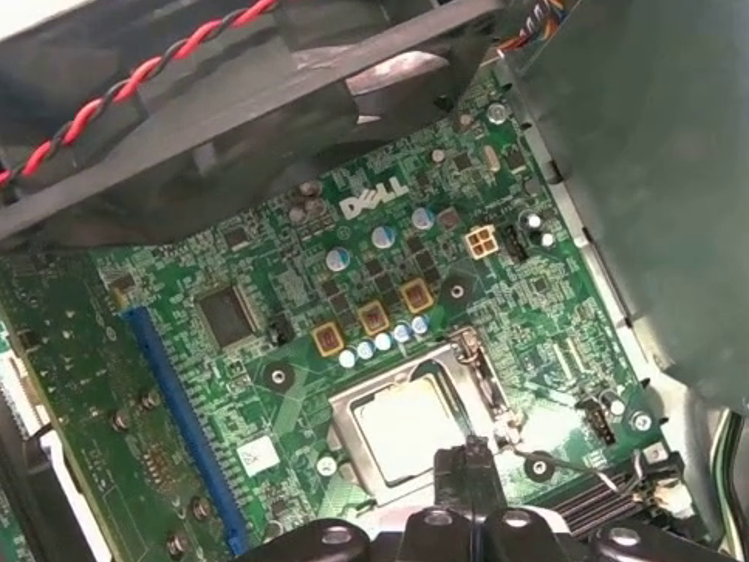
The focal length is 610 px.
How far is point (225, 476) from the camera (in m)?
0.231
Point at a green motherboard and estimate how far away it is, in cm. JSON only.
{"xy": [401, 307], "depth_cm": 23.4}
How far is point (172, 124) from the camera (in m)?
0.092
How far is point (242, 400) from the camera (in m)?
0.232
